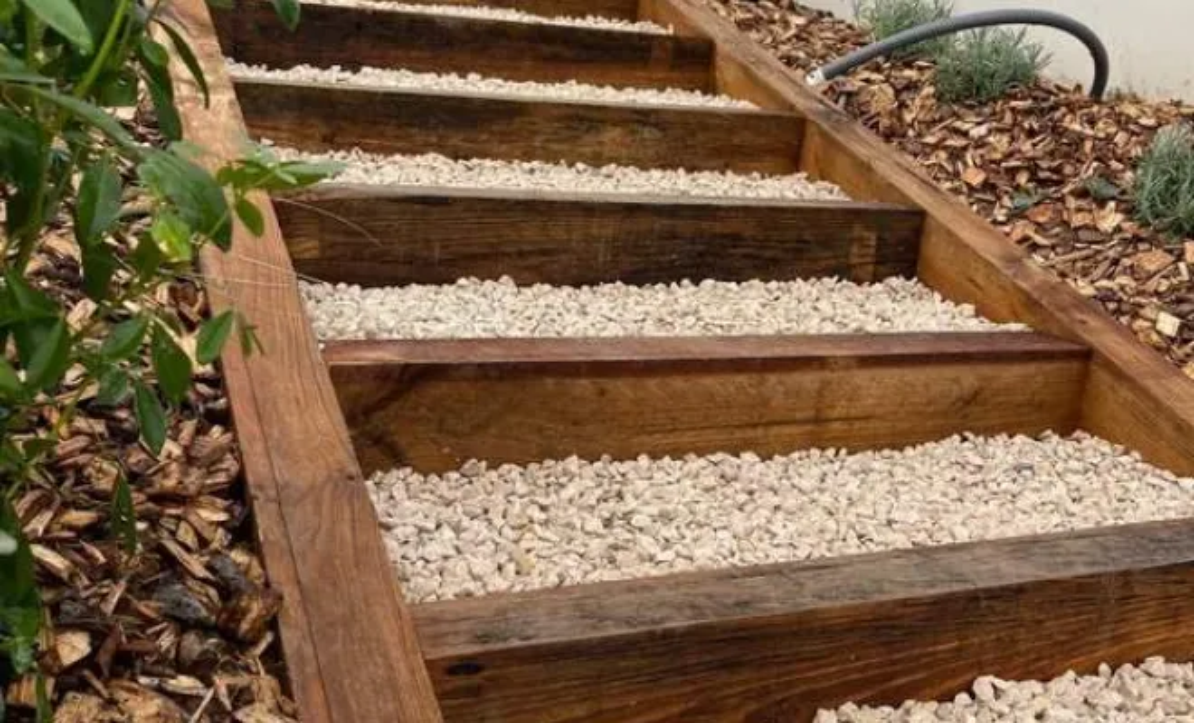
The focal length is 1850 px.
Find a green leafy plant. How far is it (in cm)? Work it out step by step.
Location: (988, 65)
Endpoints: (938, 80), (1042, 49)
Apparent size = sqrt((1042 - 938)^2 + (80 - 49)^2) = 109 px
Real size ≈ 22.5 cm
Distance from the camera = focal length * real size / apparent size = 1850 * 22.5 / 109 = 381.9 cm
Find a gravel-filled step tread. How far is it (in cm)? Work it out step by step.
Location: (746, 508)
Endpoints: (384, 530), (1187, 479)
Apparent size = sqrt((1187 - 384)^2 + (530 - 479)^2) = 805 px
Real size ≈ 109.0 cm
Distance from the camera = focal length * real size / apparent size = 1850 * 109.0 / 805 = 250.5 cm
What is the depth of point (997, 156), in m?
3.576
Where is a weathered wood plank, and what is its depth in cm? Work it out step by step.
Location: (693, 393)
Endpoints: (341, 403), (1084, 376)
Apparent size = sqrt((1084 - 341)^2 + (403 - 376)^2) = 743 px
Real size ≈ 103.8 cm
Distance from the camera = focal length * real size / apparent size = 1850 * 103.8 / 743 = 258.5 cm
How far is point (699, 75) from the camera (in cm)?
398.1
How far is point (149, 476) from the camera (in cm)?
212.4
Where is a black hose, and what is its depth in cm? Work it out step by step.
Location: (972, 24)
Endpoints: (809, 75), (1102, 42)
Apparent size = sqrt((1102 - 809)^2 + (75 - 42)^2) = 295 px
Real size ≈ 58.7 cm
Distance from the camera = focal length * real size / apparent size = 1850 * 58.7 / 295 = 368.1 cm
